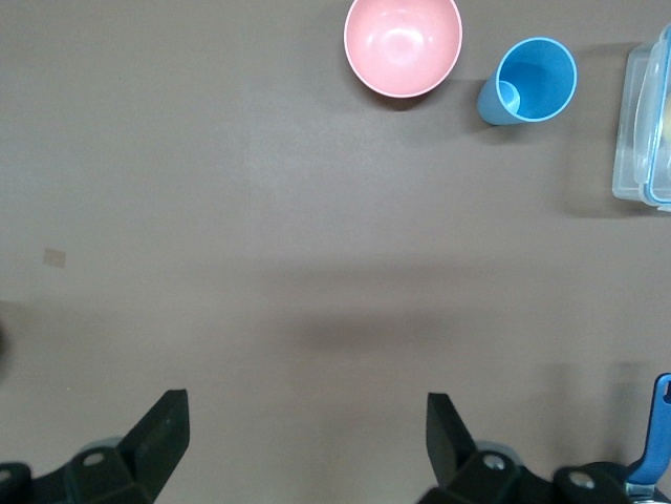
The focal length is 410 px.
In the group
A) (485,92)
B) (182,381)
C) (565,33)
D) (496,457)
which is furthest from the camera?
(182,381)

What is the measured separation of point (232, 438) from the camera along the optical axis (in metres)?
0.595

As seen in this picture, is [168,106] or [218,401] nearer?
[168,106]

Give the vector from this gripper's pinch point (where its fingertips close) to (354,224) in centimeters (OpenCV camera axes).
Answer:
(3.3, -9.9, 38.3)

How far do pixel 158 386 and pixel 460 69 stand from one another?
0.602 meters

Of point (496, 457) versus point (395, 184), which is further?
point (395, 184)

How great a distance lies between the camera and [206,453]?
0.599m

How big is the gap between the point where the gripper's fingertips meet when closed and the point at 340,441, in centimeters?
48.0

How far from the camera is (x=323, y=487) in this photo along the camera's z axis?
60.4 centimetres

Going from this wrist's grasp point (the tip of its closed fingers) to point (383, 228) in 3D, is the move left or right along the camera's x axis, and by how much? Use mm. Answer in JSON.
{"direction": "right", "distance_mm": 71}

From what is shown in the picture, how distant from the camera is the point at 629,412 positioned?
57.8cm

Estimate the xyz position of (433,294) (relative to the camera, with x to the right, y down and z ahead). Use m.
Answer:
(0.131, 0.056, 0.559)

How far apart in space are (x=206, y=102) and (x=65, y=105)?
18.8cm

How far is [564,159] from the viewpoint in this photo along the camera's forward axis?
0.531m

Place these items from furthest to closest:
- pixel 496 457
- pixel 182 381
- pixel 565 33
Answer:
pixel 182 381 → pixel 565 33 → pixel 496 457

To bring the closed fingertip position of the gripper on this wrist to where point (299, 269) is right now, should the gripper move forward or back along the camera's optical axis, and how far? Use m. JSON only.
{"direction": "forward", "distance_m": 0.393}

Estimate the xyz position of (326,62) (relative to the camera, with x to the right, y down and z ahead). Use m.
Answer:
(-0.015, -0.245, 0.519)

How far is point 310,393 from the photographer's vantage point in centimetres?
58.2

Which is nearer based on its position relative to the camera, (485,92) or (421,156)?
(485,92)

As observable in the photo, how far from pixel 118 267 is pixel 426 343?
442mm

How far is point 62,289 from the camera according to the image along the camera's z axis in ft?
1.859

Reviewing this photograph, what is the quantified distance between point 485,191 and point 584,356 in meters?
0.275

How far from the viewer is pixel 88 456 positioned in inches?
4.14

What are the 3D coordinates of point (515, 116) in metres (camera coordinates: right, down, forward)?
(0.187, -0.145, 0.425)

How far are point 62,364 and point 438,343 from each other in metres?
0.542

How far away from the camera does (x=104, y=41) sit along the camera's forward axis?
0.520m

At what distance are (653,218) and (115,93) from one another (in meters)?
0.735
